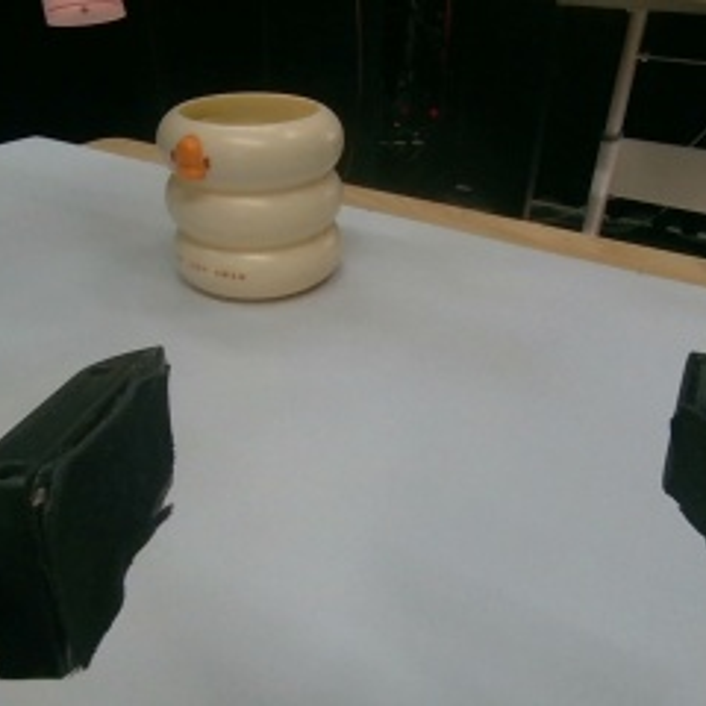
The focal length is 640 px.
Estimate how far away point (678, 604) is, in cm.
20.7
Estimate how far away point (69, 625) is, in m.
0.068
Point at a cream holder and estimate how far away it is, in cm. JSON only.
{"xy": [254, 142], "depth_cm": 31.9}
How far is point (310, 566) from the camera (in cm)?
21.8
